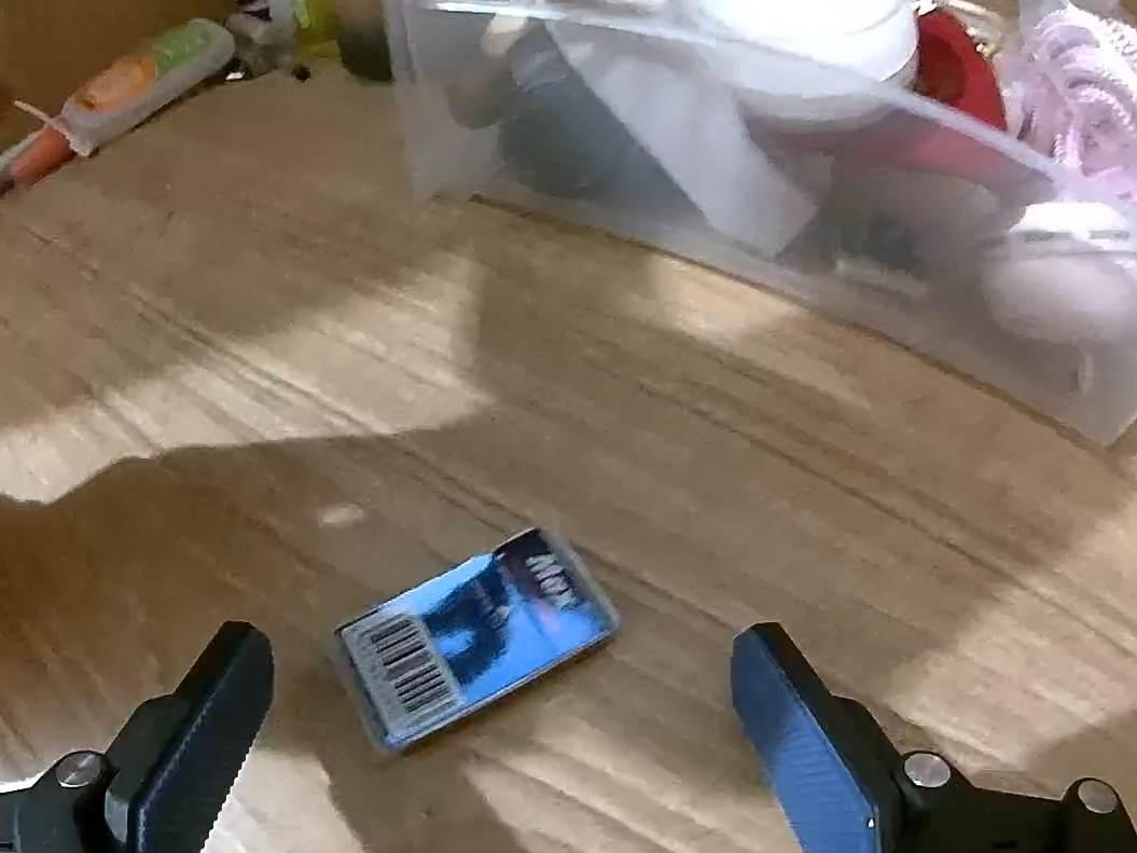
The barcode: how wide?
1.5 cm
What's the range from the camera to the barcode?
11.7 cm
